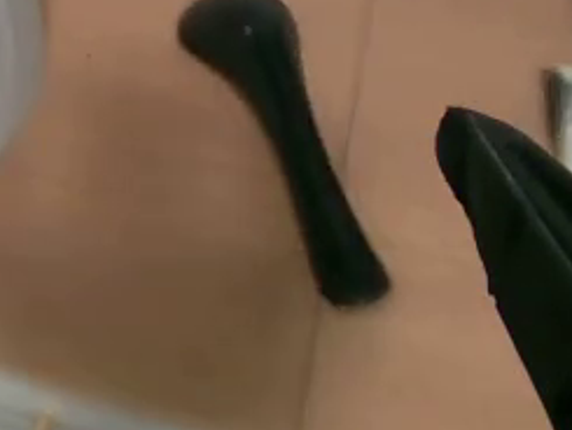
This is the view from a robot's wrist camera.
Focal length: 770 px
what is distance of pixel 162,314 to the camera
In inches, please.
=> 10.8
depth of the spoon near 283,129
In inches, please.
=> 12.0
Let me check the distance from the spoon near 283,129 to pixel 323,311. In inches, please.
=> 2.8
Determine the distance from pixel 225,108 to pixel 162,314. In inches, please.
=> 4.0
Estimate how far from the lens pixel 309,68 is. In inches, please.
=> 14.1
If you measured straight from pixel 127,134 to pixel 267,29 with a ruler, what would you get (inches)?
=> 2.9
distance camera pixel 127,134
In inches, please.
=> 12.3
